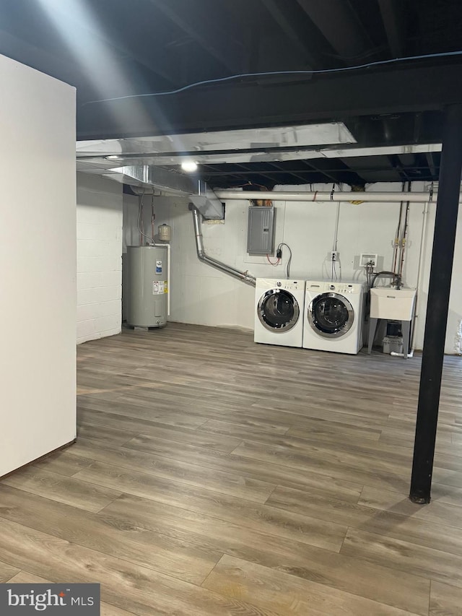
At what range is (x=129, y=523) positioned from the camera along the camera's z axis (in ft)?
7.11

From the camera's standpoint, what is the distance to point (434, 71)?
89.4 inches

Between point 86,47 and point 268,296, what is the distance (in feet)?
12.5

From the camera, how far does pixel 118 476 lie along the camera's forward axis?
2.60 meters

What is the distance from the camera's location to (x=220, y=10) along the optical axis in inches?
89.5

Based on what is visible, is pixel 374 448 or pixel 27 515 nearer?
pixel 27 515

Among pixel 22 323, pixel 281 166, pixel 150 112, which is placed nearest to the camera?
pixel 22 323

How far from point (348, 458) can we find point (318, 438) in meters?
0.31

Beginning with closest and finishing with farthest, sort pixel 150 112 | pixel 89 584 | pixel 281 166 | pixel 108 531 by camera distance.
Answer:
pixel 89 584 → pixel 108 531 → pixel 150 112 → pixel 281 166

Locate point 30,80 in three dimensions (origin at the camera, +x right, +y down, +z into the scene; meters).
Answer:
(-1.08, -1.23, 2.48)

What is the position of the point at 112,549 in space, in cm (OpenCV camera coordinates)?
(-51, 104, 198)

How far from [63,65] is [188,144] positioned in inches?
37.9

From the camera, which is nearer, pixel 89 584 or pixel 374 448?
pixel 89 584

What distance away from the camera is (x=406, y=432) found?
3.35 m

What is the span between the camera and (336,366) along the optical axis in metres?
5.13

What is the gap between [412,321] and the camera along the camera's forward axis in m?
6.01

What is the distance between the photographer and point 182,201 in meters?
7.32

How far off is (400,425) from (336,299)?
2.38 m

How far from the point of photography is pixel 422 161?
495 centimetres

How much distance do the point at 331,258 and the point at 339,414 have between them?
10.5 feet

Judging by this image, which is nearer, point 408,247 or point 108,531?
point 108,531

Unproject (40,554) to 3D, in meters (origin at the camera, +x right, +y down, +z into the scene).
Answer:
(-0.80, 1.03, 1.92)

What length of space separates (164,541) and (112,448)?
1020 mm
